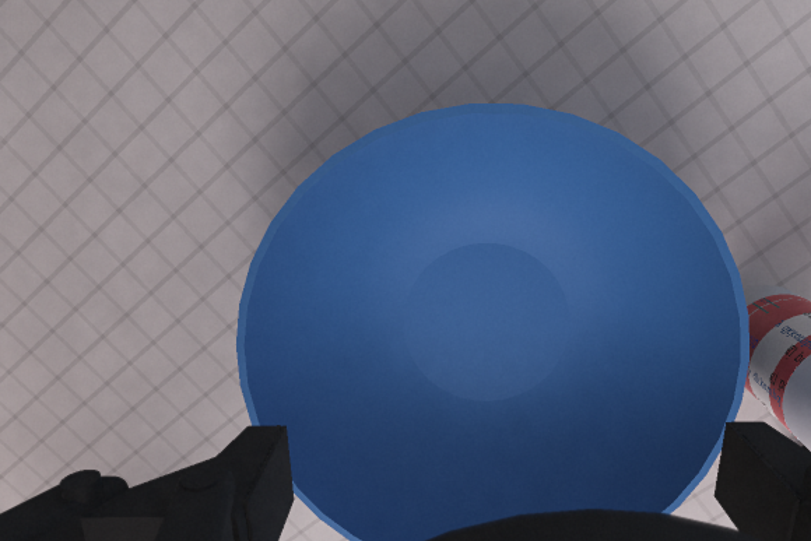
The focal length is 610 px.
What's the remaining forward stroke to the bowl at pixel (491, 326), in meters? 0.170 m
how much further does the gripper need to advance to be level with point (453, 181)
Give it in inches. 6.2 in
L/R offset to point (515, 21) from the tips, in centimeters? right 1.8 cm
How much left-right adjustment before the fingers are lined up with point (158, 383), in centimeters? left 14.7 cm
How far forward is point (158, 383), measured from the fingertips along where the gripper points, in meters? 0.183 m
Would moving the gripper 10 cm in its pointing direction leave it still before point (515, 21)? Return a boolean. true
